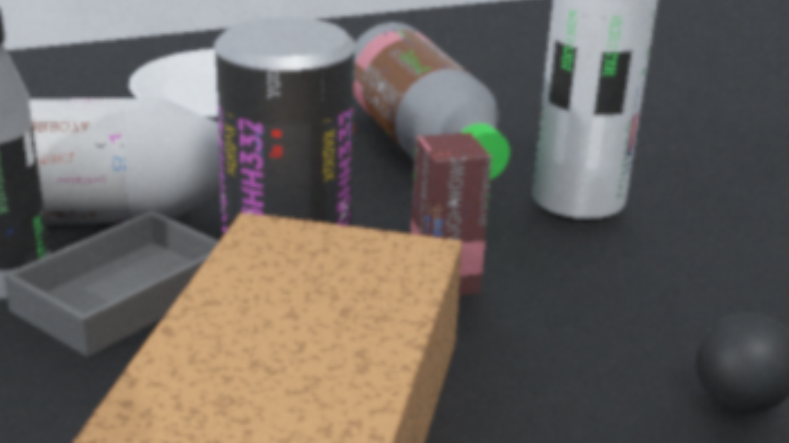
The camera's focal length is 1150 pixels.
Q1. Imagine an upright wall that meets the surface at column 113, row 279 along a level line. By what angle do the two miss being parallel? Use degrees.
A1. 90

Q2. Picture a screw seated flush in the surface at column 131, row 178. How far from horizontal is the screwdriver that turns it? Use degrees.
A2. 7

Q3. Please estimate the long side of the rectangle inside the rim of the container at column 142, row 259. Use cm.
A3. 8.6

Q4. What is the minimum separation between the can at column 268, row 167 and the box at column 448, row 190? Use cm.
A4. 3.0

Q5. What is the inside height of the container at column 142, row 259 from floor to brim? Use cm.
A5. 1.7

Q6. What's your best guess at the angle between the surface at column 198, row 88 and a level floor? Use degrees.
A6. 0

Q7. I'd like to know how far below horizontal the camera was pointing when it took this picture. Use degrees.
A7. 27

